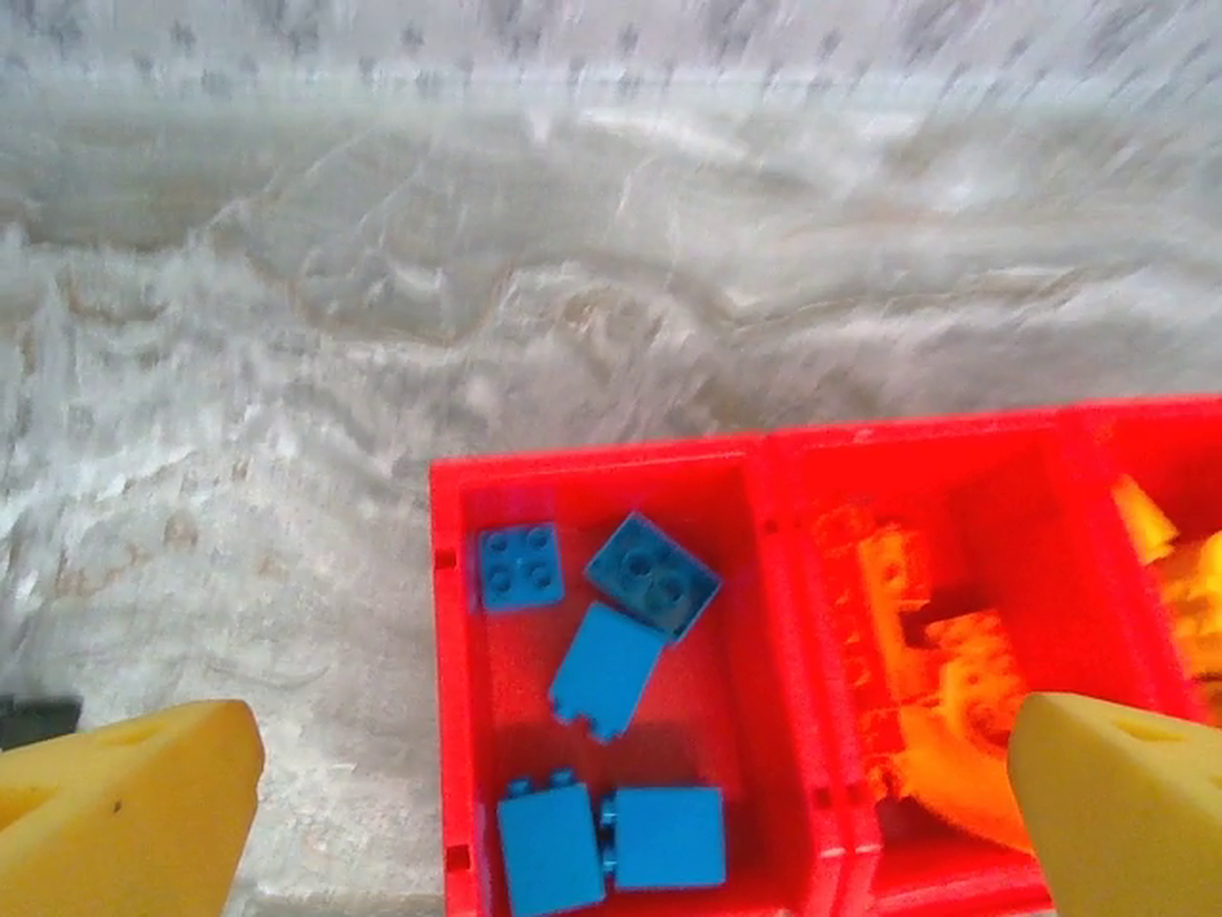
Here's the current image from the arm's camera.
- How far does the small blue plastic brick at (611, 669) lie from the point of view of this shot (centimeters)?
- about 28.1 cm
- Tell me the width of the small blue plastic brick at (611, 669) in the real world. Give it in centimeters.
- about 3.2 cm
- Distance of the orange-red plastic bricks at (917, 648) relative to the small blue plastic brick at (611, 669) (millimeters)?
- about 133 mm
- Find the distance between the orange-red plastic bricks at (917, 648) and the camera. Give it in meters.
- about 0.315 m
